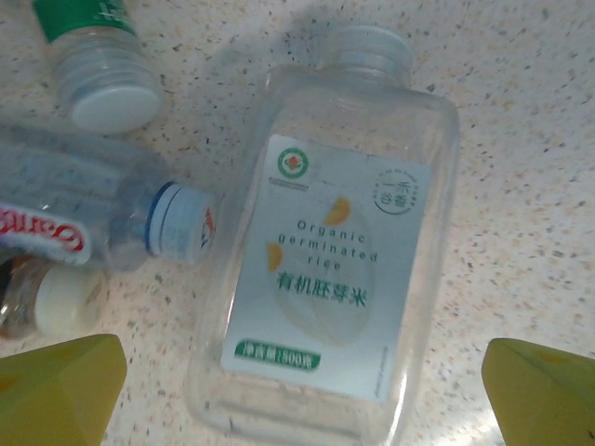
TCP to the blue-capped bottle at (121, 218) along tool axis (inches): 2.2
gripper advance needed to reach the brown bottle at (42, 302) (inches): 1.9
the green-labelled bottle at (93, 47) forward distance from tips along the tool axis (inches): 3.5
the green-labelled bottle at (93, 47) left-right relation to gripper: left
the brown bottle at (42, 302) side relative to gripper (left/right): left
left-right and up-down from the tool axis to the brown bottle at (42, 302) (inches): 4.3 left, 1.0 down
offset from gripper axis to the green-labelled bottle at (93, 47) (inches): 3.3 left, 2.8 up
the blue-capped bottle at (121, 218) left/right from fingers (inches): 2.7 left
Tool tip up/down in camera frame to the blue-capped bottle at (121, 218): up
